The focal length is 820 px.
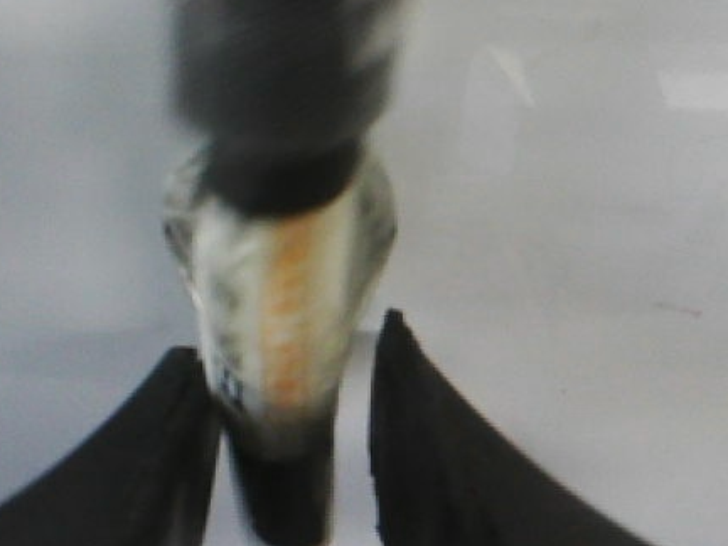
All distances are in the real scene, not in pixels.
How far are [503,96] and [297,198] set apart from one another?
2.9cm

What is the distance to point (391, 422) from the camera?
106mm

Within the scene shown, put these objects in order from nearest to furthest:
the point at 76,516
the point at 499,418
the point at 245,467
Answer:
the point at 76,516, the point at 245,467, the point at 499,418

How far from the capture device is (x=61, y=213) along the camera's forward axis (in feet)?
0.38

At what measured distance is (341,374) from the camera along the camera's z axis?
0.371 feet

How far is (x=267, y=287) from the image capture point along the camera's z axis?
10.0 centimetres

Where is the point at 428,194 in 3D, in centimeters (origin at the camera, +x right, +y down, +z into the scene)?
(0.9, -1.1, 11.4)

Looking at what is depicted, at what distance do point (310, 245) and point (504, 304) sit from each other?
0.147 feet

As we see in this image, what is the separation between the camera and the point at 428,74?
10.0cm

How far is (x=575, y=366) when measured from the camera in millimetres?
144

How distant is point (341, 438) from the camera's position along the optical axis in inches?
6.77

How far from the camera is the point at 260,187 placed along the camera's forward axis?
0.319 feet

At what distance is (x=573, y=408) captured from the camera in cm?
15.3

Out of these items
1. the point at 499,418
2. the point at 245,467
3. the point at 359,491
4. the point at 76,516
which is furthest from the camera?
the point at 359,491

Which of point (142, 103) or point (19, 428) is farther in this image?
point (19, 428)

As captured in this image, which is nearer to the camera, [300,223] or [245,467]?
[300,223]

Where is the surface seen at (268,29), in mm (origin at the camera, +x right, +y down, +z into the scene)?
(-10, -26, 88)

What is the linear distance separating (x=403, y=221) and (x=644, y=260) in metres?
0.04

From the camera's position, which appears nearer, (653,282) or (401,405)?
(401,405)

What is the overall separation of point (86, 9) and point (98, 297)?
53 millimetres

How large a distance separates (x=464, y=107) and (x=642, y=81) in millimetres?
21

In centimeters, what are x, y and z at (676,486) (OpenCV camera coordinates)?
(6.2, 4.2, 17.4)
